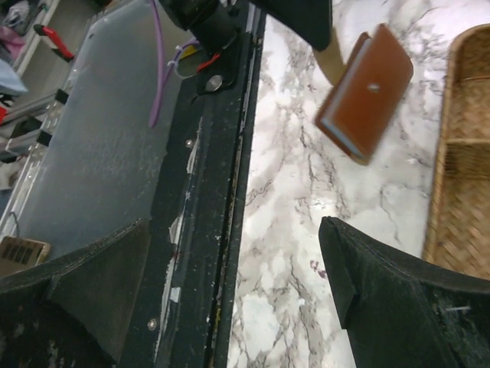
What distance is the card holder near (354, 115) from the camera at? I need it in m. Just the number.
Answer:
0.255
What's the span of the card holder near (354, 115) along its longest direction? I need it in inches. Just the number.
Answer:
4.3
